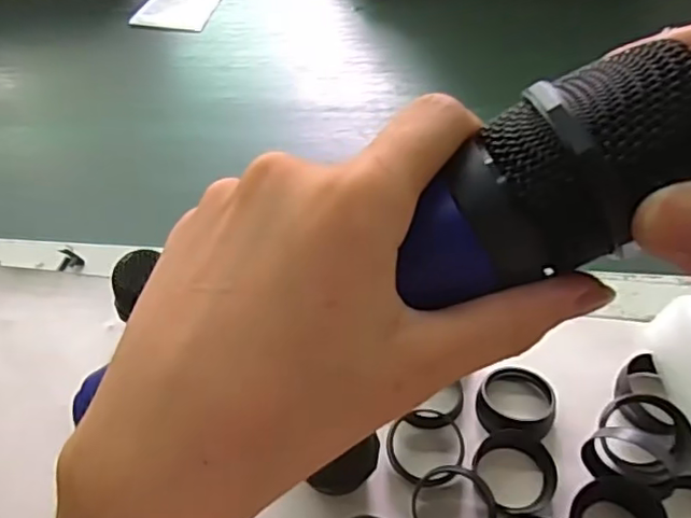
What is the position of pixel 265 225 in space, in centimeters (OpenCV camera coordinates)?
(-2.0, -0.8, 14.9)

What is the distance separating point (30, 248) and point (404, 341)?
1.392 ft

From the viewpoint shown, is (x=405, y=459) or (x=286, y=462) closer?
(x=286, y=462)

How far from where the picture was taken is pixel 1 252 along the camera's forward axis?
1.565ft

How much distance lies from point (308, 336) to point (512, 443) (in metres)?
0.269

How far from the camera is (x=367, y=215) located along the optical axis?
0.148 meters

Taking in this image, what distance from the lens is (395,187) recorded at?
15.5cm

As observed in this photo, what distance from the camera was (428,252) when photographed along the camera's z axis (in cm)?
16.8

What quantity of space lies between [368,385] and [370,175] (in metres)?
0.049

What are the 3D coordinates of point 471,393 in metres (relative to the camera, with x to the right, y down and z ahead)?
(0.075, 0.084, 0.402)

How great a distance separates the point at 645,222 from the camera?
15.2 cm

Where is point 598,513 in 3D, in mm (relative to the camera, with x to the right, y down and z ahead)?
(135, 139, 362)

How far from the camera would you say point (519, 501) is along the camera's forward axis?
1.177 ft

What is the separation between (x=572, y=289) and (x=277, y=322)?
8.2cm

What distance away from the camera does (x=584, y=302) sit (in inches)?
7.02

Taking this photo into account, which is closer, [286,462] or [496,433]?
[286,462]

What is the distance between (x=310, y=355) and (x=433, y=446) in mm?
265

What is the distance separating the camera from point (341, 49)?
0.653 metres

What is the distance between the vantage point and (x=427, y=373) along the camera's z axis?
161 millimetres
